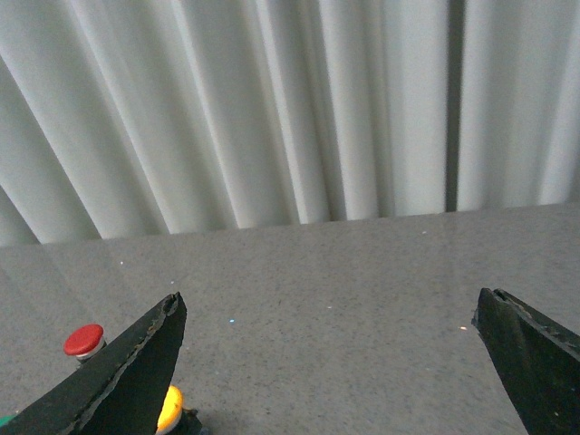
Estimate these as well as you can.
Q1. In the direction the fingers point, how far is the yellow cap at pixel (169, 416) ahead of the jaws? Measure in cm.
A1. About 8.8cm along the axis.

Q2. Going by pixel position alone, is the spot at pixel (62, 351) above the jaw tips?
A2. No.

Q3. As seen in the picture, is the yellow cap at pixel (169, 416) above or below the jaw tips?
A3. In the picture, the yellow cap at pixel (169, 416) is below the jaw tips.

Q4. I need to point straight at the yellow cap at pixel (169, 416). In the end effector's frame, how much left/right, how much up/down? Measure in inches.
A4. The sideways and vertical offset from the gripper's axis to the yellow cap at pixel (169, 416) is 4.0in to the left and 7.8in down.

